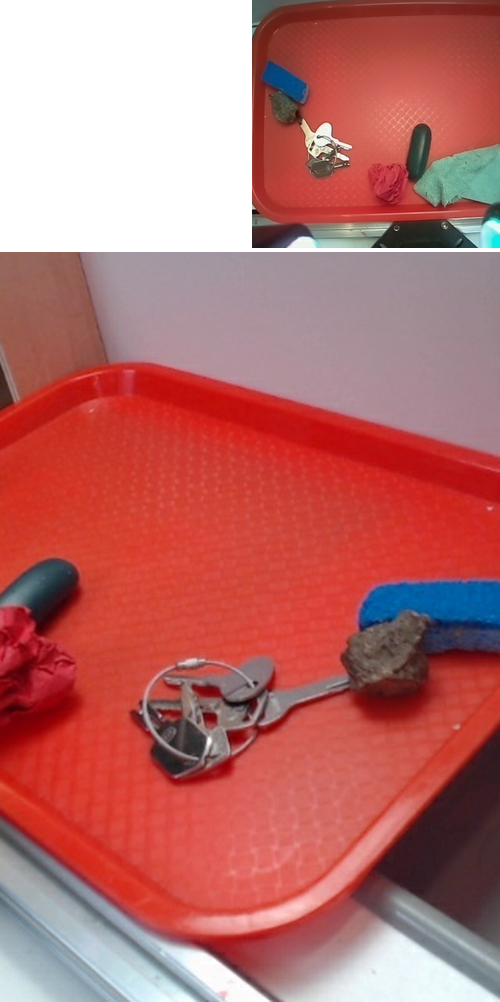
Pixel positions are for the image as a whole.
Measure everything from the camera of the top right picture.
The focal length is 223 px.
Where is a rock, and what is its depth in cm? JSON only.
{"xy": [284, 106], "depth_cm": 26.9}
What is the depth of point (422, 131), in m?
0.270
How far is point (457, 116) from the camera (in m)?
0.296
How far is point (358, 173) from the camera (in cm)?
28.7
